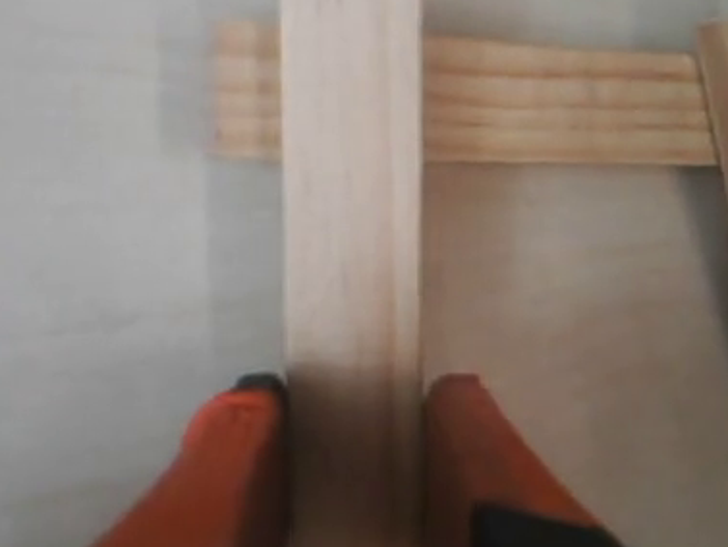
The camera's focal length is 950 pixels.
(1) Tell me how much more distant the spot at pixel <246, 273> is than the spot at pixel <371, 437>. I need it in centimeters. Reply in plain English.
Solution: by 2.7 centimeters
(2) What's the camera depth reading for the spot at pixel <105, 194>, in centimeters? Reply in plain English.
Solution: 13.0 centimeters, roughly.
(3) Farther one, the spot at pixel <709, 364> or the spot at pixel <207, 80>? Reply in plain English.
Solution: Farther: the spot at pixel <709, 364>
(4) How far away from the viewer does the spot at pixel <296, 520> sit, in centimeters? Reply in plain English.
Solution: 11.2 centimeters or so.
(5) Estimate depth: the spot at pixel <377, 169>. I need it in centimeters. Reply in plain English.
Solution: It's about 10.8 centimeters away.
(6) What's the 3D distance the spot at pixel <246, 273> to the spot at pixel <709, 364>, in centimeters? Reply in plain English.
Solution: The distance is about 8.4 centimeters.
